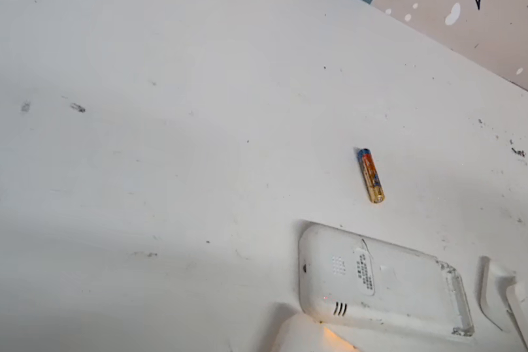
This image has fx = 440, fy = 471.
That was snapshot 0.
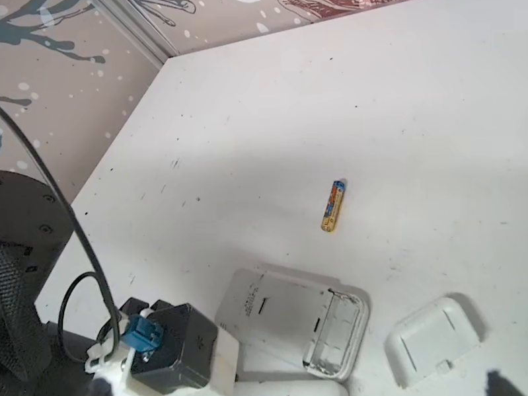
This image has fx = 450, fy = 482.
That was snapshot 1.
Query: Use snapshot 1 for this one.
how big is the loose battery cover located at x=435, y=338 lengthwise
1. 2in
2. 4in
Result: 1
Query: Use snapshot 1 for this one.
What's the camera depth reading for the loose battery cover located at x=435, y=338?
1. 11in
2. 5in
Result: 1
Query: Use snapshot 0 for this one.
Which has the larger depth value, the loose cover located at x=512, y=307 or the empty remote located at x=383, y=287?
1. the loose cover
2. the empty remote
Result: 1
